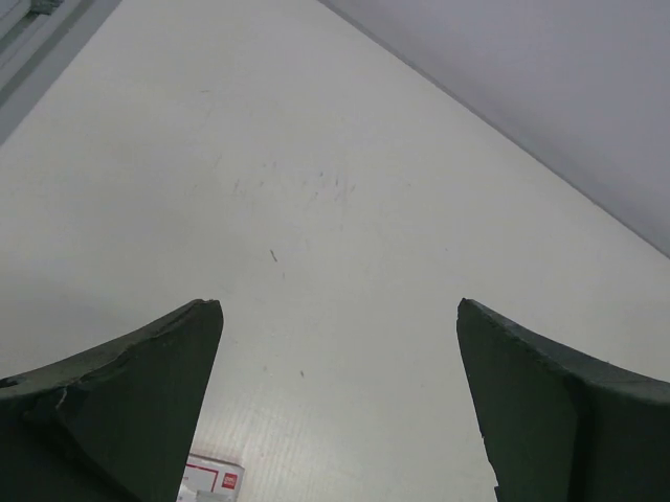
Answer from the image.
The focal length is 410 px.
Operator: For this image, determine the depth of point (282, 425). Measure in centimeters.
Robot: 34.9
Operator: Which has the larger depth value, point (312, 287) or point (83, 222)?
Robot: point (312, 287)
Operator: the depth at point (131, 166) in centimeters?
Robot: 34.9
Operator: Depth of point (221, 469) from the viewer in centimeters?
Robot: 30.7
Operator: What is the Euclidean distance between point (221, 469) and point (83, 222) in centimeters?
Robot: 21.9
Operator: Which object lies further away from the lens, point (448, 417) or point (523, 289)?
Robot: point (523, 289)
Operator: Can you measure point (523, 289) to point (131, 166) in centimeters?
Robot: 47.9
